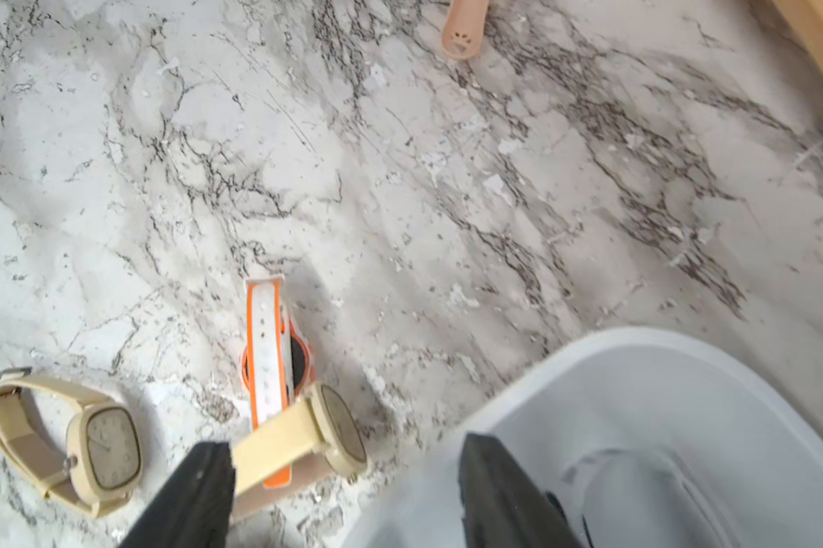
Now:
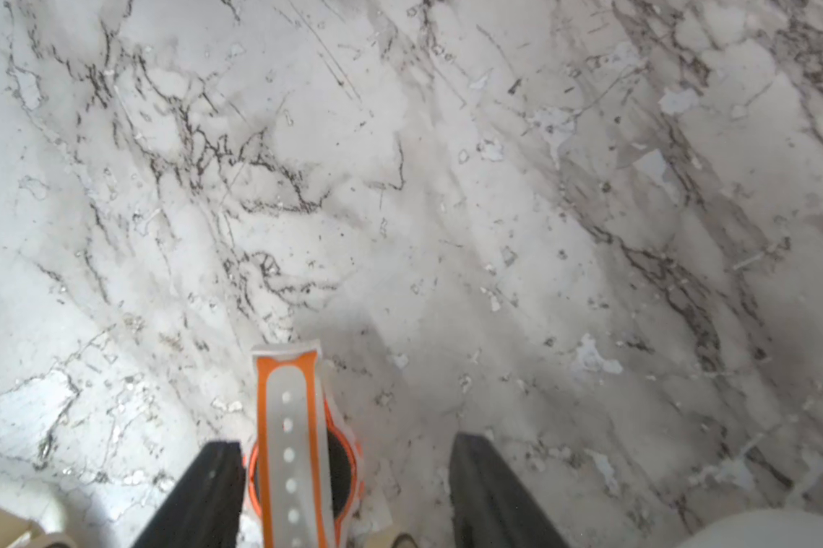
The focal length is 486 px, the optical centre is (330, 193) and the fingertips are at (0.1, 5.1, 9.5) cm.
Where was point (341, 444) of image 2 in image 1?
[299, 344]
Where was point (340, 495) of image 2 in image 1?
[298, 375]
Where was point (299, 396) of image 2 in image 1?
[271, 303]
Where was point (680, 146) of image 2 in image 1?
[511, 171]
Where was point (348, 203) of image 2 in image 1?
[307, 211]
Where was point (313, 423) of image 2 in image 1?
[280, 321]
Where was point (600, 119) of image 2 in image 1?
[461, 158]
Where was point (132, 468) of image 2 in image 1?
[170, 373]
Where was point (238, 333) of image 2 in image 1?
[238, 289]
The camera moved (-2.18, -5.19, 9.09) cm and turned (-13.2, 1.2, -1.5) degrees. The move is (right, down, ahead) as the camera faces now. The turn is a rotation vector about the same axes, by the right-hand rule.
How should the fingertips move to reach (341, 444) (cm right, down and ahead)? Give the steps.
Same point in image 1: (299, 344)
Lens distortion: small
Corrected for the turn = (299, 344) rotated by (13.2, -1.2, 1.5) degrees = (288, 227)
Parallax in y = 227 - 444 = -217 px
Pixels from centre = 227 - 193 = 34 px
Depth = (focal length * move down - pixels from centre * move ahead) / parallax = (486 * (-5.19) - 34 * 9.09) / (-217) = (-2522.34 - 309.06) / (-217) = -2831.4 / (-217) = 13.0 cm
Right of the camera ~ 0.3 cm
Down from the camera ~ 6.3 cm
From the fingertips = (right, down, depth) - fingertips = (0.3, 6.3, 13.0) - (0.1, 5.1, 9.5) = (0.2, 1.2, 3.5) cm
Between the fingers? no
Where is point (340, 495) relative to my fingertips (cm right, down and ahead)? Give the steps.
Same point in image 1: (298, 375)
Lens distortion: small
Corrected for the turn = (298, 375) rotated by (13.2, -1.2, 1.5) degrees = (287, 255)
Parallax in y = 255 - 495 = -240 px
Pixels from centre = 255 - 193 = 62 px
Depth = (focal length * move down - pixels from centre * move ahead) / parallax = (486 * (-5.19) - 62 * 9.09) / (-240) = (-2522.34 - 563.58) / (-240) = -3085.92 / (-240) = 12.9 cm
Right of the camera ~ 0.3 cm
Down from the camera ~ 7.5 cm
From the fingertips = (right, down, depth) - fingertips = (0.3, 7.5, 12.9) - (0.1, 5.1, 9.5) = (0.2, 2.4, 3.4) cm
Between the fingers? no
